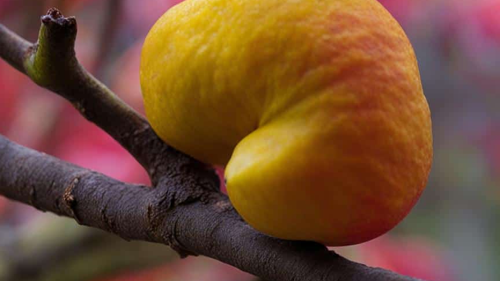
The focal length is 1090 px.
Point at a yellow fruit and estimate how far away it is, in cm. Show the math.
Location: (294, 102)
Opposite edges: (180, 3), (414, 202)
Size in the image = √((414 - 180)² + (202 - 3)²) = 307 px
Actual size ≈ 6.0 cm
Depth = focal length · actual size / size in the image = 1090 · 6.0 / 307 = 21.3 cm
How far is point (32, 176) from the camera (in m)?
0.252
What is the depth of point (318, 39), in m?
0.212
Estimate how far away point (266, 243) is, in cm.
22.2
